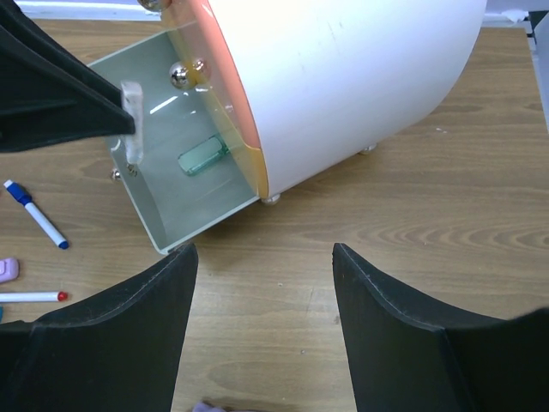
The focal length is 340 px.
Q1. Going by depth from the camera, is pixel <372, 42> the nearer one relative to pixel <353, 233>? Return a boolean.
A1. true

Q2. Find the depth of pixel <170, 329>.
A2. Close to 11.3 cm.

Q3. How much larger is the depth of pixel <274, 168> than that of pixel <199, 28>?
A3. Pixel <274, 168> sits 5.9 cm further back.

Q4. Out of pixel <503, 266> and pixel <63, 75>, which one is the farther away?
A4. Pixel <503, 266>, it's more distant.

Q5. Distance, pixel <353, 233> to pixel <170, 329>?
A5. About 27.8 cm.

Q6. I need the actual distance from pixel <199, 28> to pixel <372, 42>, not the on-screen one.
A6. approx 9.5 cm

